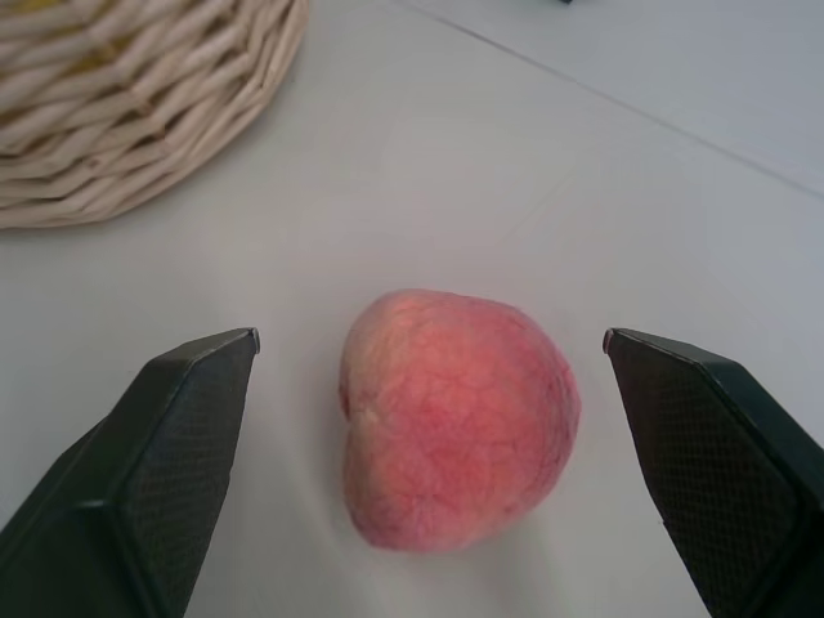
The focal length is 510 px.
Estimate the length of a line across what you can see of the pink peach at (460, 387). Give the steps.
Actual span ~ 5.2 cm
Opposite edges: (460, 295), (460, 546)
Apparent span = 546 - 295 = 251 px
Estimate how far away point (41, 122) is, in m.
0.12
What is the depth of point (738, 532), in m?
0.06
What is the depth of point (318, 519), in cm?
12.8
